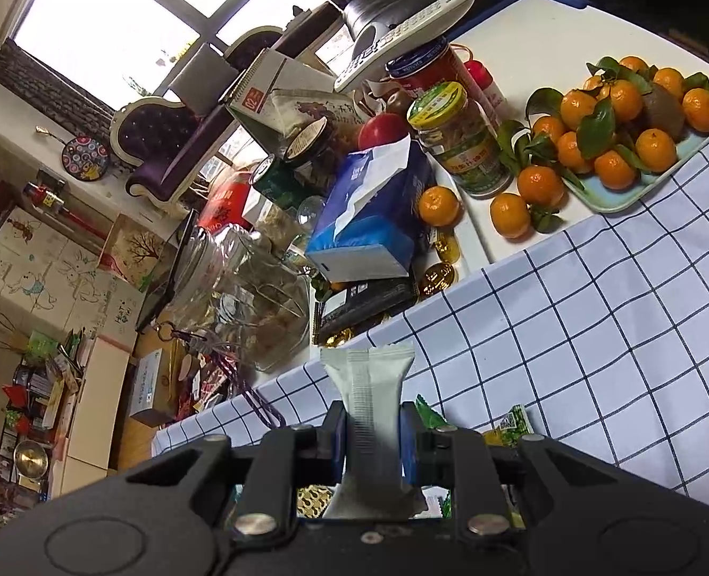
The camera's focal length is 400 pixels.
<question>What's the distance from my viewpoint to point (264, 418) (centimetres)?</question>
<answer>43.8cm</answer>
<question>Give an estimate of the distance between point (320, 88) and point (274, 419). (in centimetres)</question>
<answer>55.1cm</answer>
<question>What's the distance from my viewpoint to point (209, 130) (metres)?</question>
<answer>2.119m</answer>
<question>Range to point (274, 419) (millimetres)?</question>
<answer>435mm</answer>
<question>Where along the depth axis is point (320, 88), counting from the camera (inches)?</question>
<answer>25.4in</answer>
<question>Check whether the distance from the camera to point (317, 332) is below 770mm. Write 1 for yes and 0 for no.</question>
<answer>1</answer>
